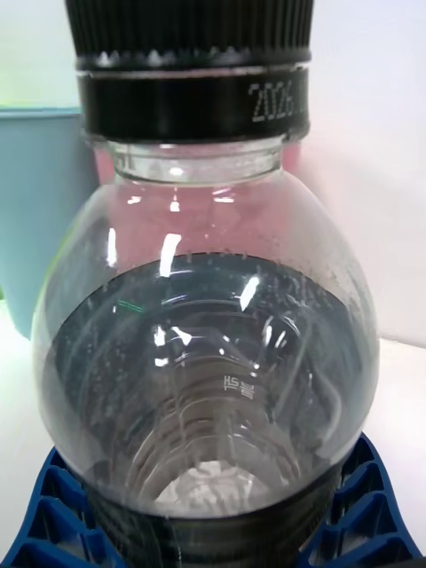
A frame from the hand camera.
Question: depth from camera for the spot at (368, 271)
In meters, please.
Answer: ~0.349 meters

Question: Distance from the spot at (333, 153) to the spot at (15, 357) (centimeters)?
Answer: ~36.9 centimeters

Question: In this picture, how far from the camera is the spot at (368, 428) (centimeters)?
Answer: ~27.3 centimeters

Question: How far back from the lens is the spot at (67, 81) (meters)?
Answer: ~0.403 meters

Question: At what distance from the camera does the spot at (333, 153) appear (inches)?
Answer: ~12.5 inches

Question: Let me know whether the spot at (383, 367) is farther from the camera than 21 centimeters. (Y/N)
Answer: Y

